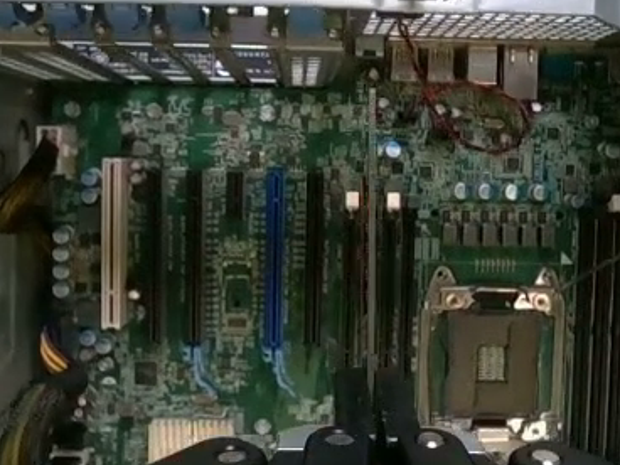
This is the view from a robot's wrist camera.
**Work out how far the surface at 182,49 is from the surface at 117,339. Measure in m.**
0.170

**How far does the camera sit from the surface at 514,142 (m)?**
0.341

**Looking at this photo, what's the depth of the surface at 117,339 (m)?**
0.344

